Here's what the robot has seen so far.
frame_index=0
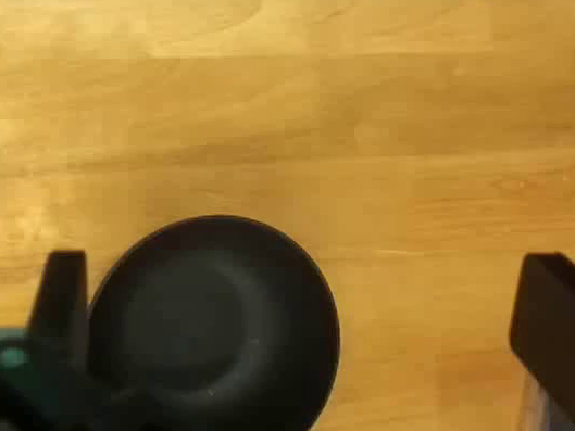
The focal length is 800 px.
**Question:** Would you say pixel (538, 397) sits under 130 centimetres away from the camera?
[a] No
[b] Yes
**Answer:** b

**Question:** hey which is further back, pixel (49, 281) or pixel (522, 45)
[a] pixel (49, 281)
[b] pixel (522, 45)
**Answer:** b

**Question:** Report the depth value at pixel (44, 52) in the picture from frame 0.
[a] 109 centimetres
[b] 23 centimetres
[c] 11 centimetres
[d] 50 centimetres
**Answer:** d

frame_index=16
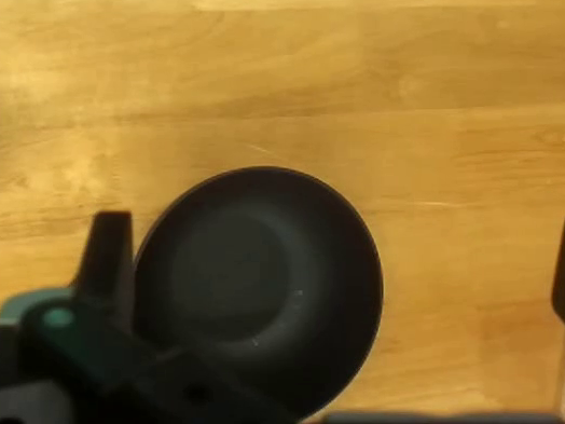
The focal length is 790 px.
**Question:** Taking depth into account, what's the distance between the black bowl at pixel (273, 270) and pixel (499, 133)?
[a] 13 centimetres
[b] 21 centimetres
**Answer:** b

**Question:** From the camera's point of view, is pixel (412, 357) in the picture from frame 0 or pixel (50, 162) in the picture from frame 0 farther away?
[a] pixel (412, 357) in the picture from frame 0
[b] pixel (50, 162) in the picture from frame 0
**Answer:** a

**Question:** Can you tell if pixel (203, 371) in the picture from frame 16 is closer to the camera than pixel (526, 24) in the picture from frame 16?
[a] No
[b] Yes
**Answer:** b

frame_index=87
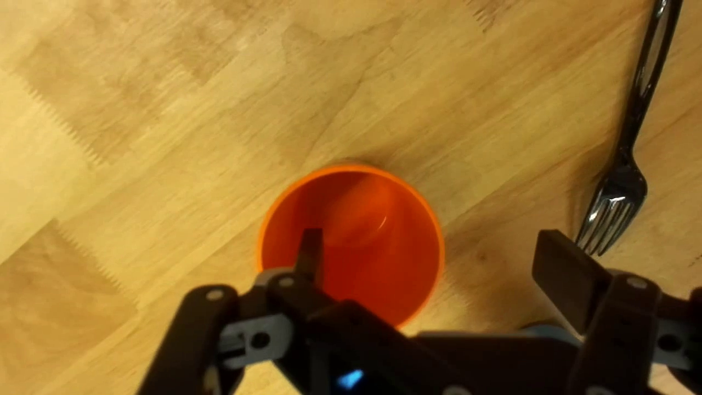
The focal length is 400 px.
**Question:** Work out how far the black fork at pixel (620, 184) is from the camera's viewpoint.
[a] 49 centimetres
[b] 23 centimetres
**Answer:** b

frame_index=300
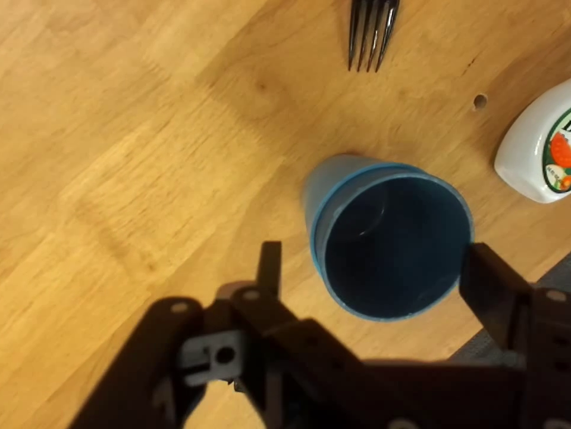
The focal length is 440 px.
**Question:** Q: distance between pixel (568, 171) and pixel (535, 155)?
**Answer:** 3 centimetres

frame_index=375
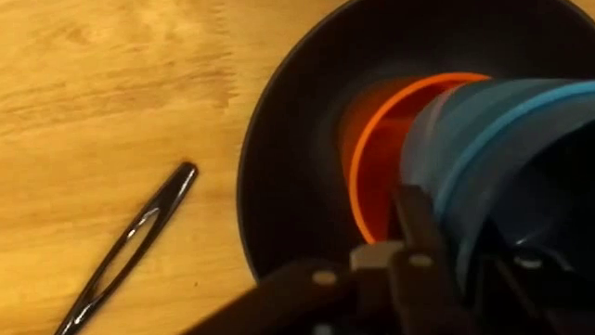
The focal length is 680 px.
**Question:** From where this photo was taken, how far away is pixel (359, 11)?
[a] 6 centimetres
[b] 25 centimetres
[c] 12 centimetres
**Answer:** b

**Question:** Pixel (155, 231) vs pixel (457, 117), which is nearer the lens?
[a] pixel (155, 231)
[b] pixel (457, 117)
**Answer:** b

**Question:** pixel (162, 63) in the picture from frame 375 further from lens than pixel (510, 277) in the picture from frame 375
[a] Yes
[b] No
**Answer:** a

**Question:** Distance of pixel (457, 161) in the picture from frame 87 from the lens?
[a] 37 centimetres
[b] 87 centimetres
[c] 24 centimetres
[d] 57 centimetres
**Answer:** c

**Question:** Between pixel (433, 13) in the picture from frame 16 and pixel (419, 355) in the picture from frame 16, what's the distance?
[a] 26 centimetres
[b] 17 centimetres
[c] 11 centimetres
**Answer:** a

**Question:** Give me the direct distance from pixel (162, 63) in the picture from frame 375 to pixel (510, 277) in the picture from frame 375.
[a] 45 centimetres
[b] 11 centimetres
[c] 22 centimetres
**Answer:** c

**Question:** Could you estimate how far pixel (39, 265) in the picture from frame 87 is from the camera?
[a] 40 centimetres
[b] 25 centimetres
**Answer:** b

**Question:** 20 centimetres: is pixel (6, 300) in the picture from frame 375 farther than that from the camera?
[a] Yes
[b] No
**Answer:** a

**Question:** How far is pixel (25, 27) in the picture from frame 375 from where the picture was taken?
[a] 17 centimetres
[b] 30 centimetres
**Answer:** b

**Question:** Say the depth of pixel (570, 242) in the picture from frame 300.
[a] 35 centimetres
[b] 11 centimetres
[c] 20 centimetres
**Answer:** a

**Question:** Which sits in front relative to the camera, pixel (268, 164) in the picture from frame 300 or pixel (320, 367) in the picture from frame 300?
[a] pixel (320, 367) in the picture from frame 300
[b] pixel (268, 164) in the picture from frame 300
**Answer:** a

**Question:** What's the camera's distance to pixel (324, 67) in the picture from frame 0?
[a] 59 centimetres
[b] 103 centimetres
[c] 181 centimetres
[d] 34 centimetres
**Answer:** a

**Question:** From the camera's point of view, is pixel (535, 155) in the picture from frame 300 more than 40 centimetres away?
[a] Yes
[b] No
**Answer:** b

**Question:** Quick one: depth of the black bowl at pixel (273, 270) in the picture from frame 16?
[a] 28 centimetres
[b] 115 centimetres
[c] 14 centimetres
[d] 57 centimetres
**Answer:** d

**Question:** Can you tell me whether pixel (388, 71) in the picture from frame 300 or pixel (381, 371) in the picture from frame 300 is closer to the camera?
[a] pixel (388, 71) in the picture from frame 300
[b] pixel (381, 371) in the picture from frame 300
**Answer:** b

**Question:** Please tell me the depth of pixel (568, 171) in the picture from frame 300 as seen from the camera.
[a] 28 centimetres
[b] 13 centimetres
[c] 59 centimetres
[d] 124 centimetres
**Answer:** a

